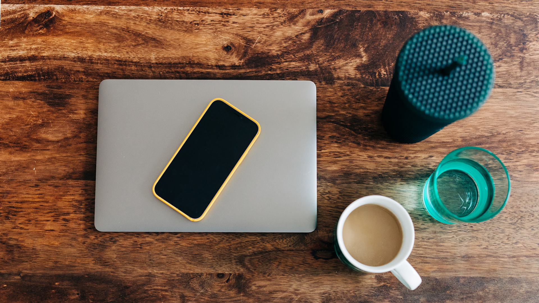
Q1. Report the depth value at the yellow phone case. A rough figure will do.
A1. That's 52 centimetres.

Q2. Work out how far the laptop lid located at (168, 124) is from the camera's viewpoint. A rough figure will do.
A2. It's about 54 centimetres away.

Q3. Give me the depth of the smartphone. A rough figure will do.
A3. 52 centimetres, roughly.

